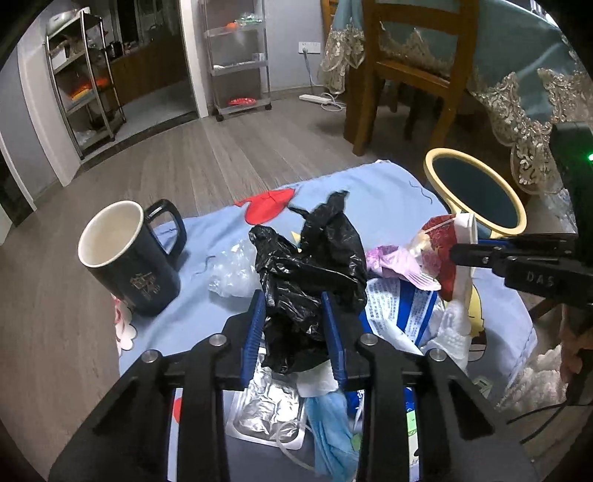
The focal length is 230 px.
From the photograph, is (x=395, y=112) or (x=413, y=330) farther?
(x=395, y=112)

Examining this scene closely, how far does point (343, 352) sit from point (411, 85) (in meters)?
0.733

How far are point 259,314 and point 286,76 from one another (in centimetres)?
166.9

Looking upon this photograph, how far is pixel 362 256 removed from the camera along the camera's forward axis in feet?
0.483

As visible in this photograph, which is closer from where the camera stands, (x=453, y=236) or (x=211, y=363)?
(x=211, y=363)

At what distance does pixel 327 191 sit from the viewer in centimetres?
34.5

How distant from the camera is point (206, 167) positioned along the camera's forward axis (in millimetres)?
836

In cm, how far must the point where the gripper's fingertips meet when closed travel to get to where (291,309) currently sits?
0.5

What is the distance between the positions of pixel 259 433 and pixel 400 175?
427 mm

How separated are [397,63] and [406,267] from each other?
2.425 feet

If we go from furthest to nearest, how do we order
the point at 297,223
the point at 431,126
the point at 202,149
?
1. the point at 431,126
2. the point at 202,149
3. the point at 297,223

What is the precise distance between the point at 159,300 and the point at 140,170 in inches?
38.74

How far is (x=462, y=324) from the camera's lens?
0.146 metres

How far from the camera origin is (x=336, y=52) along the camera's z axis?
617 millimetres

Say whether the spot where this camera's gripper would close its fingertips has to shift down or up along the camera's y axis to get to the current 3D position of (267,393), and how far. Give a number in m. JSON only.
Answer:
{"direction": "down", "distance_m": 0.099}

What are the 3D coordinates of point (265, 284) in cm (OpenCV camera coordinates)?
(-1.8, 2.6, 14.1)

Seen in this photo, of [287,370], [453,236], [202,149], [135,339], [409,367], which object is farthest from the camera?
[202,149]

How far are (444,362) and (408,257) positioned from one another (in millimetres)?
120

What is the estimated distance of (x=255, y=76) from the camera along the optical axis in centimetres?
113.1

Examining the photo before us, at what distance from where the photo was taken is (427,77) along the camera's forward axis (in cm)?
43.7

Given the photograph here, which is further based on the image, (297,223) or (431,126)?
(431,126)

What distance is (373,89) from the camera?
0.644m

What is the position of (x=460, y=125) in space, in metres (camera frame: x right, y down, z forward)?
(1.030, -0.725, 0.982)

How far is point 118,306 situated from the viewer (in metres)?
0.226

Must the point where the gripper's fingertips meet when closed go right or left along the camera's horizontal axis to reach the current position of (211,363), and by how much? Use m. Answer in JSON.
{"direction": "left", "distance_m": 0.027}

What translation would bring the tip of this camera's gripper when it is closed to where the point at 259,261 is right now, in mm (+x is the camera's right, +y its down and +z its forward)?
(-23, -22, 25)

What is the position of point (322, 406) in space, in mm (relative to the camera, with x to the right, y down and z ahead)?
(22, 127, 143)
